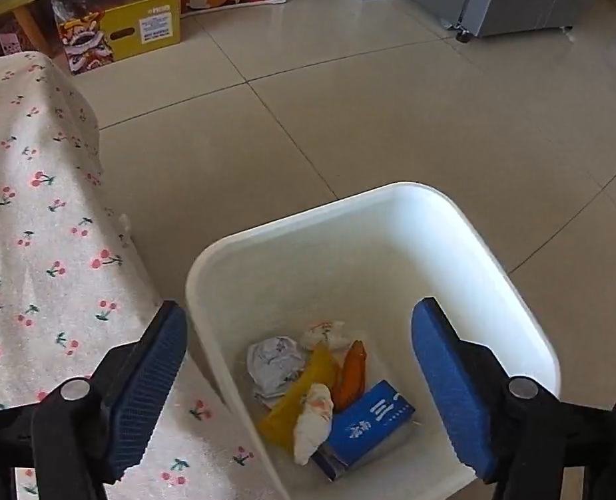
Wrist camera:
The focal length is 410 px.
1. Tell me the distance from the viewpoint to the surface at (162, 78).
Roughly 76.6cm
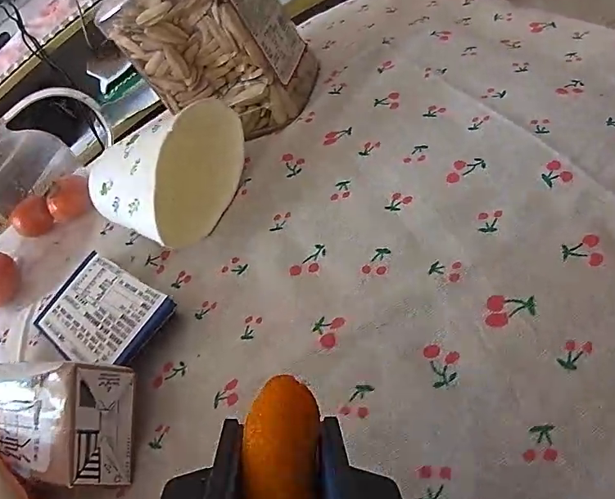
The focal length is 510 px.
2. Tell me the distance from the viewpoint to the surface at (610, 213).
Roughly 16.3cm
